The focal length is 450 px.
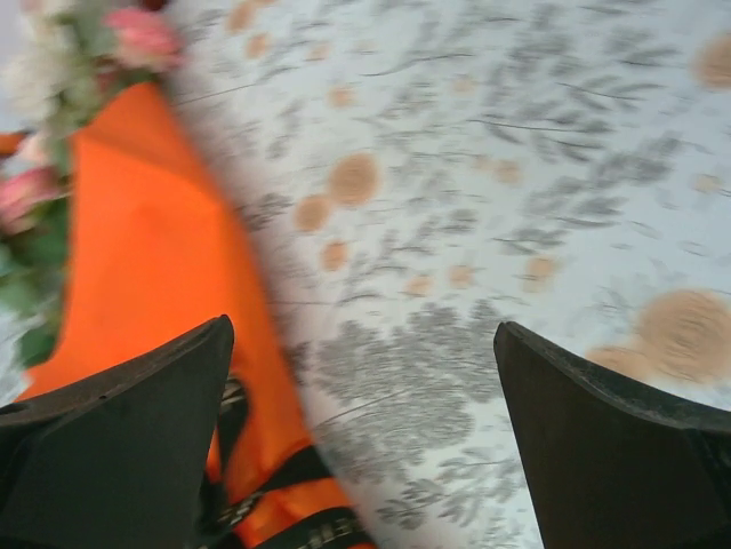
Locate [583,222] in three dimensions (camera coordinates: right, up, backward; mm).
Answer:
(121, 28, -251)

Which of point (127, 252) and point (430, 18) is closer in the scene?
point (430, 18)

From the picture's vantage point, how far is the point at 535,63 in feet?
0.895

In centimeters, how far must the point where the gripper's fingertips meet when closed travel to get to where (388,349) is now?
15.1

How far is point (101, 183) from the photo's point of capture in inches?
13.63

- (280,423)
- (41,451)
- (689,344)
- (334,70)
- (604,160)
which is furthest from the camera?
(334,70)

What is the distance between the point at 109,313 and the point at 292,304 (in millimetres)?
160

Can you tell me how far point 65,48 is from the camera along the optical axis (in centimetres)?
37.3

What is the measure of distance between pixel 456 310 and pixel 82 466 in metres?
0.231

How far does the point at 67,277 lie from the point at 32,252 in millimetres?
43

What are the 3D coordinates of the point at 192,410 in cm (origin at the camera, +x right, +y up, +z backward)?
(-4.5, -3.5, -11.5)

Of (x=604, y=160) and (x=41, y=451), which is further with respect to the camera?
(x=604, y=160)

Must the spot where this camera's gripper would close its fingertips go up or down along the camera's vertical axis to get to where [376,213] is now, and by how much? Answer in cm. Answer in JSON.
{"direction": "up", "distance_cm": 6.0}

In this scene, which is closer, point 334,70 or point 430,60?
point 430,60

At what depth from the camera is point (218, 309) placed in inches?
11.53

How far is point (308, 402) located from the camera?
1.048 feet

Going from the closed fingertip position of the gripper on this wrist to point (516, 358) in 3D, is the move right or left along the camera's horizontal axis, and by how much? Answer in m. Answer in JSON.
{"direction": "right", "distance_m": 0.044}

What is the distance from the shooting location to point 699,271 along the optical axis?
0.736 feet

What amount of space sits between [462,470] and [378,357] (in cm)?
8.5

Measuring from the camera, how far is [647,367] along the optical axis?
0.230m

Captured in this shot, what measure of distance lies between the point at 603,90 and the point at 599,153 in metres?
0.037

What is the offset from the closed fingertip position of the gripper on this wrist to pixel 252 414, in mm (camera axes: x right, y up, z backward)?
(-67, -65, -117)

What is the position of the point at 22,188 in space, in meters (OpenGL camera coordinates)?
(-0.320, 0.078, -0.411)

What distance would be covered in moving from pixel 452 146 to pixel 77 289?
32.9 cm

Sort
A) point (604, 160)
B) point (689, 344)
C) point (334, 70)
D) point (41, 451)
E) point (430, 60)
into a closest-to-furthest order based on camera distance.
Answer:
point (41, 451) < point (689, 344) < point (604, 160) < point (430, 60) < point (334, 70)

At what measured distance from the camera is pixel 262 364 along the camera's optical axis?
0.285m

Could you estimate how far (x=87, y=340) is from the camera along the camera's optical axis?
0.376 m
